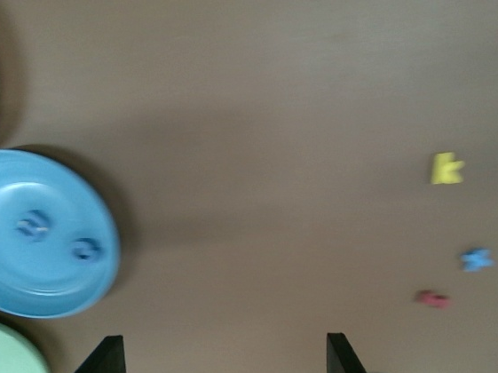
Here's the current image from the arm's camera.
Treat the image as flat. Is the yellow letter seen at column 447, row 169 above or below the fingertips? Above
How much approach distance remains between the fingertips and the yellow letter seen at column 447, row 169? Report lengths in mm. Roughly 202 millimeters
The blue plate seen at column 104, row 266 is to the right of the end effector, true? No
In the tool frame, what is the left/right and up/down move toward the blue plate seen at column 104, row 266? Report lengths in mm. Left 150 millimeters, then down 25 millimeters
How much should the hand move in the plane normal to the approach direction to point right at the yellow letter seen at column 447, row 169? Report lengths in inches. Right 8.7 inches, then up 3.3 inches
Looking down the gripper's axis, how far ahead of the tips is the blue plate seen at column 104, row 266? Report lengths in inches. Roughly 8.8 inches
